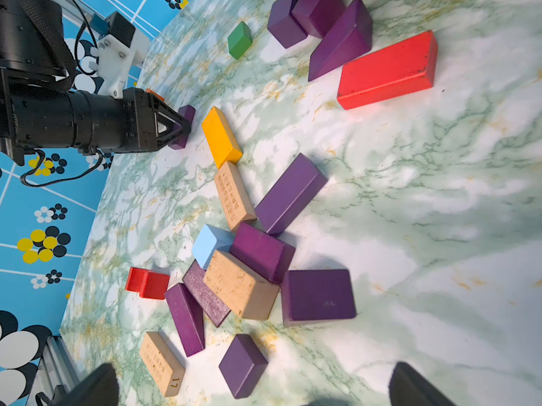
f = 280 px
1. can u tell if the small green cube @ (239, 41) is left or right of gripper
left
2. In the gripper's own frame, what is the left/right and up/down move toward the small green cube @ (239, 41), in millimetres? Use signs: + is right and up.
(-11, +115)
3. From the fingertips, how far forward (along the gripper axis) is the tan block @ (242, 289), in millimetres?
99
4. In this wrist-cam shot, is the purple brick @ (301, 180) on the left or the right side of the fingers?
right
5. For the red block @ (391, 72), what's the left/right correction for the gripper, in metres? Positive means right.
+0.092
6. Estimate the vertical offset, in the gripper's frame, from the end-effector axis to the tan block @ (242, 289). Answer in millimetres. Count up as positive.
-47
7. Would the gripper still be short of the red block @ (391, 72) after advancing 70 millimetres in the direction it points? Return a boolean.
true
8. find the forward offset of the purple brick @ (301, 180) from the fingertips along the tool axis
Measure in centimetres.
14.0
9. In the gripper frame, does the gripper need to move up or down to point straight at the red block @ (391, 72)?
up
